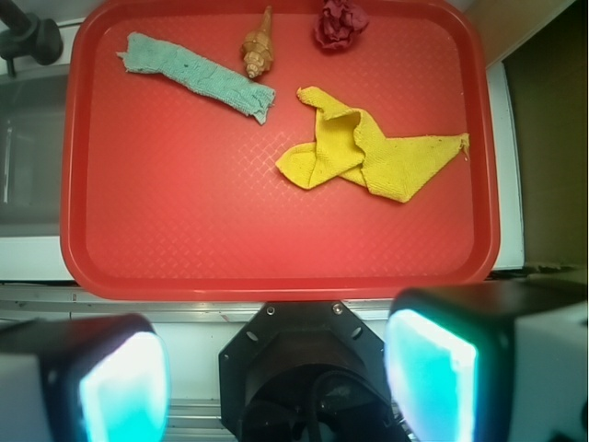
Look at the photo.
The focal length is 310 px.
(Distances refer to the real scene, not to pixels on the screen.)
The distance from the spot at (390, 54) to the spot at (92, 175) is 313 millimeters.
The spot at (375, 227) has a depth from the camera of 278 millimeters.
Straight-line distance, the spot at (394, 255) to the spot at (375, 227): 30 millimeters.
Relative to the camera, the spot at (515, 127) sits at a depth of 297 millimeters.
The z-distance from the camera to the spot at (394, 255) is 277 millimeters.
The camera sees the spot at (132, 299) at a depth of 263 millimeters.
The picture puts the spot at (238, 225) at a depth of 277 millimeters.
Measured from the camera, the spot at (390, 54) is 293 millimeters away.
